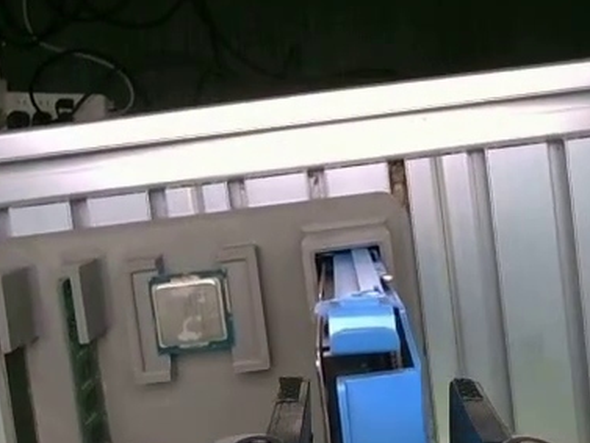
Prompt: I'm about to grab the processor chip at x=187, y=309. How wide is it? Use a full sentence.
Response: In reality, the processor chip at x=187, y=309 is 36 millimetres wide.

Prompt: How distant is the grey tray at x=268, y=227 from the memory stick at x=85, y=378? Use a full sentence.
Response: As the crow flies, the memory stick at x=85, y=378 to the grey tray at x=268, y=227 is 109 millimetres.

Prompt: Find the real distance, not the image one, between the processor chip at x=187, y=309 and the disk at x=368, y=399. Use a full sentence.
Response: Going straight from the processor chip at x=187, y=309 to the disk at x=368, y=399 covers 160 millimetres.

